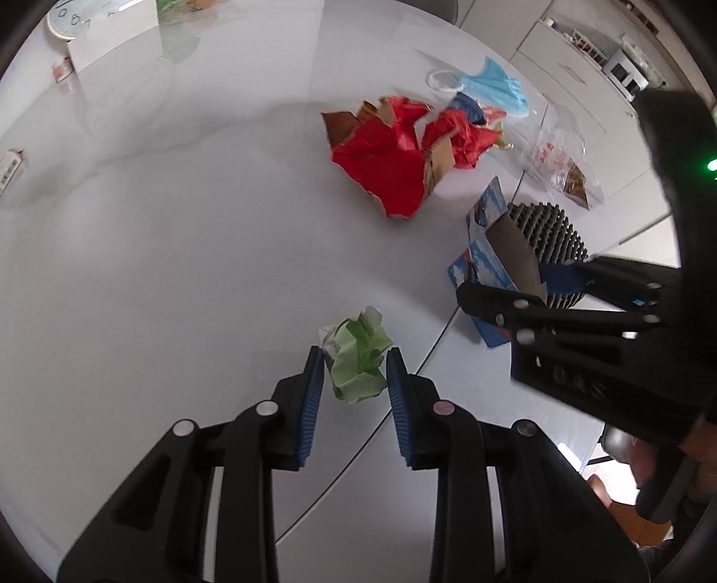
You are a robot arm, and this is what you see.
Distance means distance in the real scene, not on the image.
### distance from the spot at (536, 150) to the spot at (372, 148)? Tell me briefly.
Roughly 0.236 meters.

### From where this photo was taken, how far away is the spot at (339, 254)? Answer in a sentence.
The spot at (339, 254) sits about 0.160 meters away.

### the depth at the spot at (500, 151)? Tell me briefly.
Around 0.237 meters.

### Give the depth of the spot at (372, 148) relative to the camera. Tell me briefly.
Somewhere near 0.145 meters.

